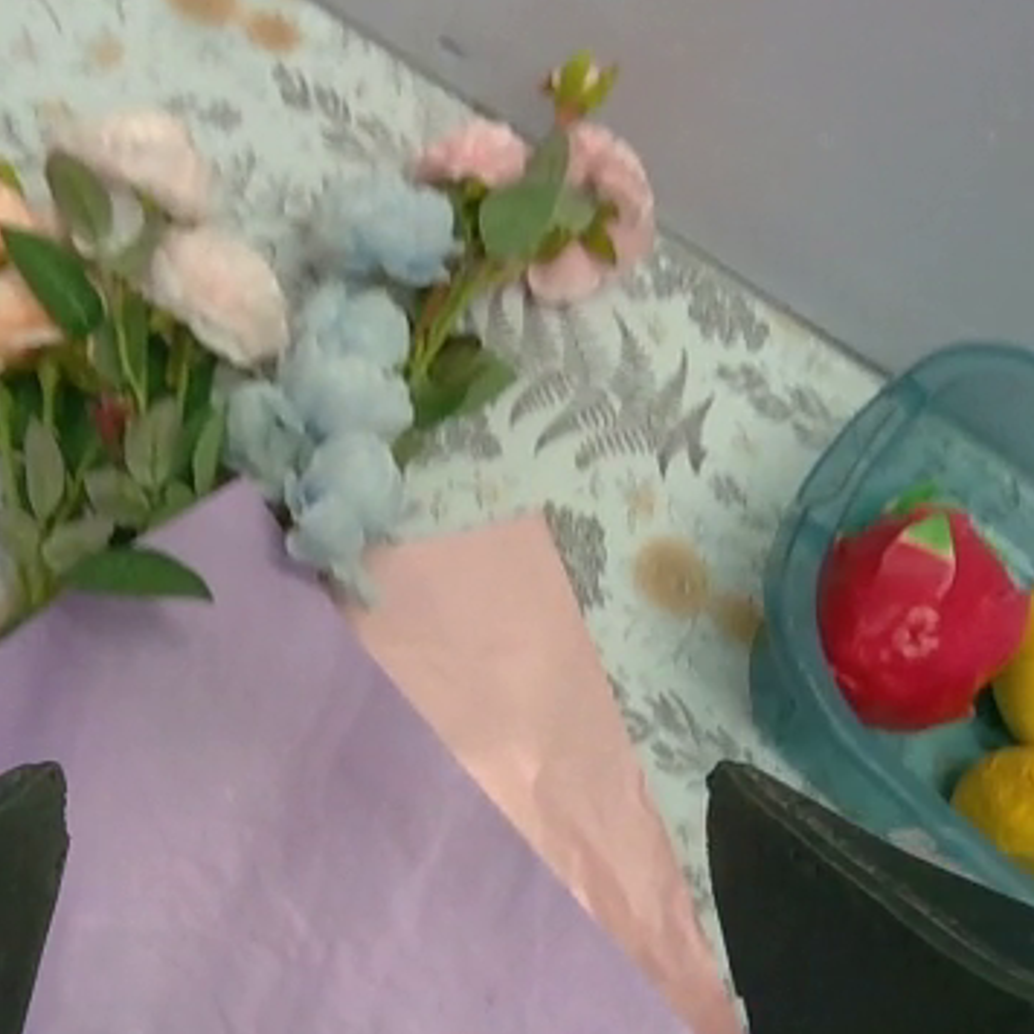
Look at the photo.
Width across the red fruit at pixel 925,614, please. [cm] 8.6 cm
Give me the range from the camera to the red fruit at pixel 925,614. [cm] 46.7 cm
